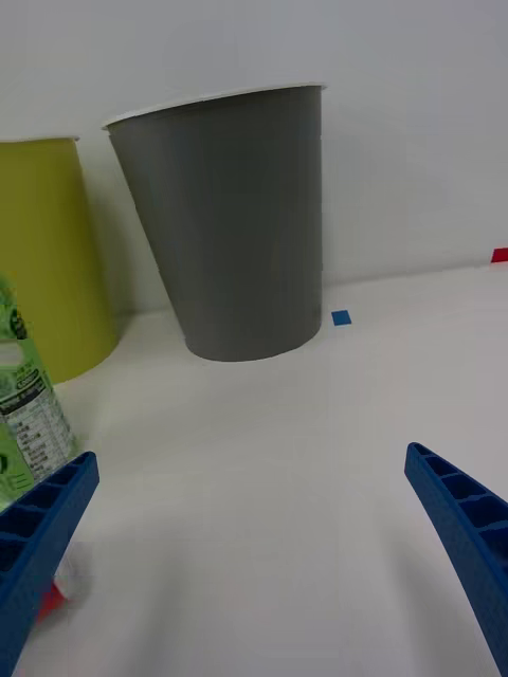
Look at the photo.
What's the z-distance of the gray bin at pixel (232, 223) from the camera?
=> 0.340m
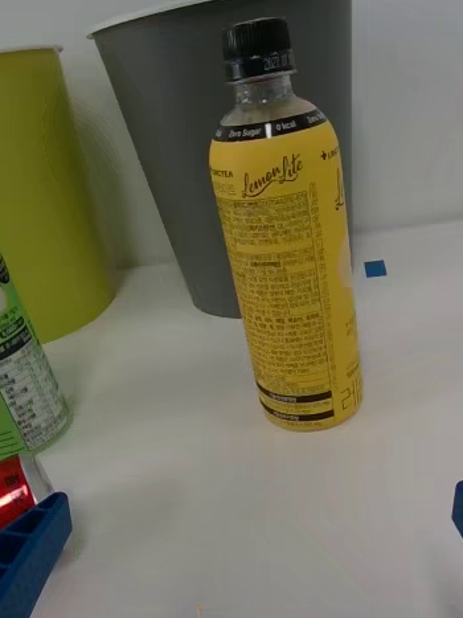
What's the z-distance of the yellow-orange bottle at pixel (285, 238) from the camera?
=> 0.242m
